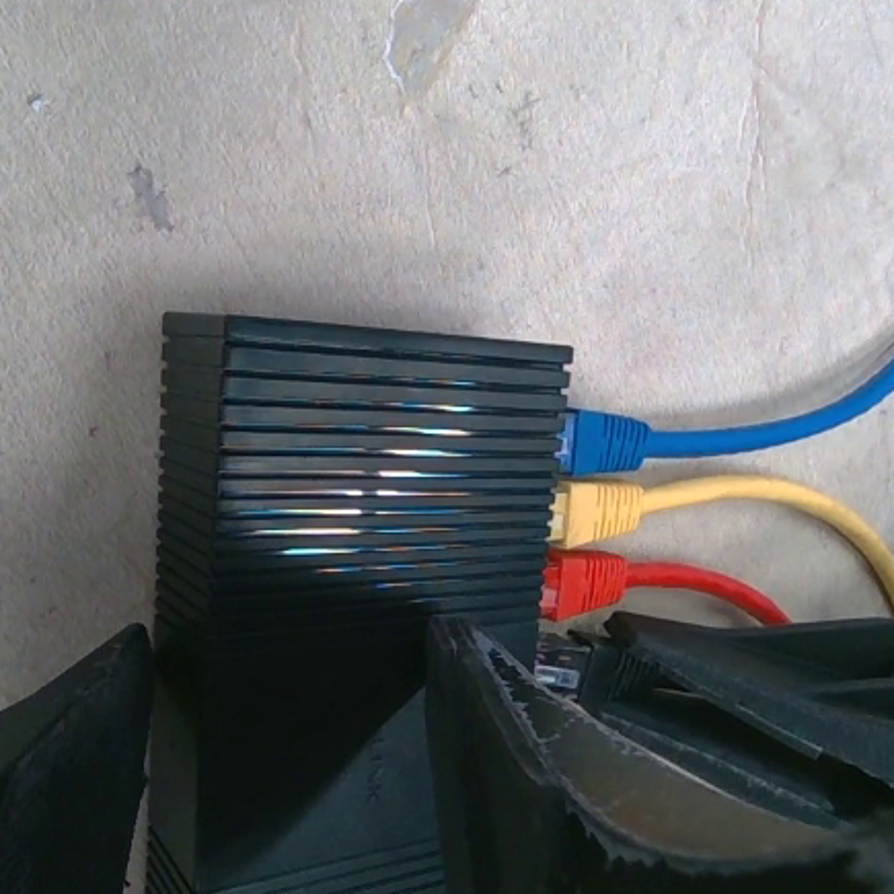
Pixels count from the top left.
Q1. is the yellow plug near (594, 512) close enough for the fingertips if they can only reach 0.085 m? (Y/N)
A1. Y.

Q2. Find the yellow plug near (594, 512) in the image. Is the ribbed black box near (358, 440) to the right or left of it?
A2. Left.

